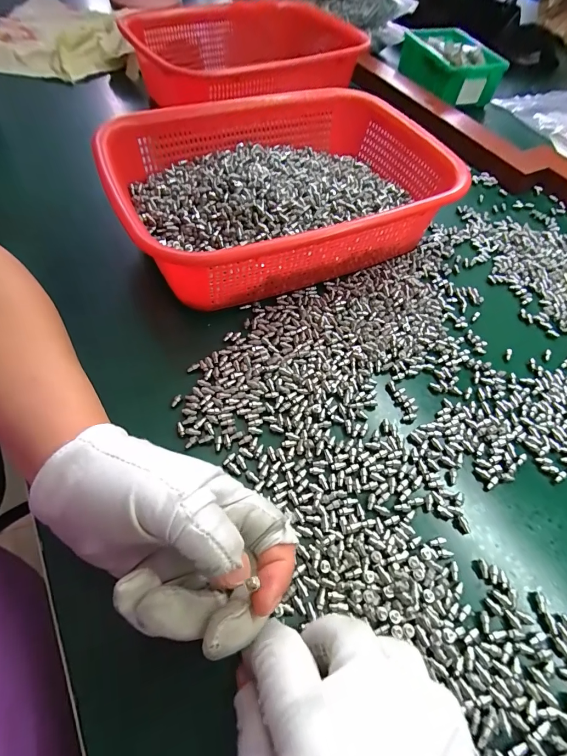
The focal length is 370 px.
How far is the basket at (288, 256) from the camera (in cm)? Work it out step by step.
Endpoints: (122, 226), (444, 145)
Physical size ≈ 30.3 cm
Size in the image = √((444 − 122)² + (226 − 145)²) = 332 px
Depth = focal length × physical size / size in the image = 370 × 30.3 / 332 = 33.8 cm
